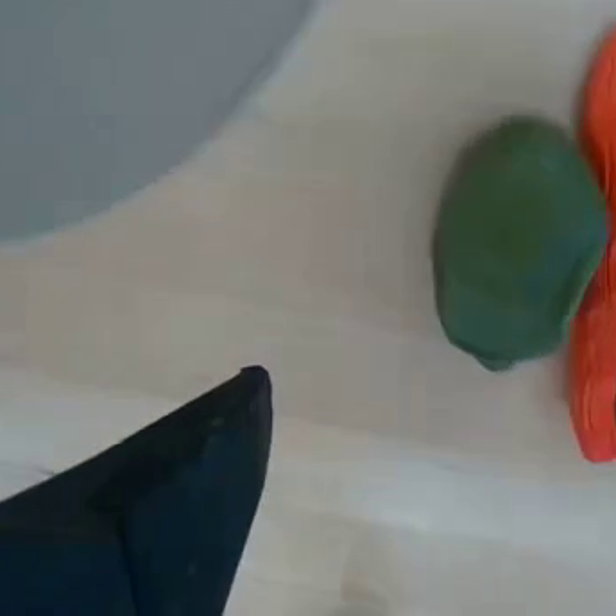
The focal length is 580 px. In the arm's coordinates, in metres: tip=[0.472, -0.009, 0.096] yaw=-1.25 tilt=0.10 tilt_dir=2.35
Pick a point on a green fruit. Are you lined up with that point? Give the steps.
Green fruit: pixel (523, 221)
Going straight down, the gripper lands at: (453, 285)
Gap right in the image ≈ 0.018 m
Gap up in the image ≈ 0.019 m
Image right, in the arm's axes = (cos(yaw), sin(yaw)) = (cos(-1.25), sin(-1.25)) = (0.315, -0.949)
Image up, in the arm's axes = (-sin(yaw), cos(yaw)) = (0.949, 0.315)
Move = gap right × image right + gap up × image up = 0.018 × (0.315, -0.949) + 0.019 × (0.949, 0.315) = (0.024, -0.011) m
New position = tip + move = (0.472, -0.009) + (0.024, -0.011) = (0.496, -0.020) m
Distance to move = √(0.024² + (-0.011)²) = 0.026 m
Lined up (within 0.02 m)? 0.026 ≥ 0.02, so no
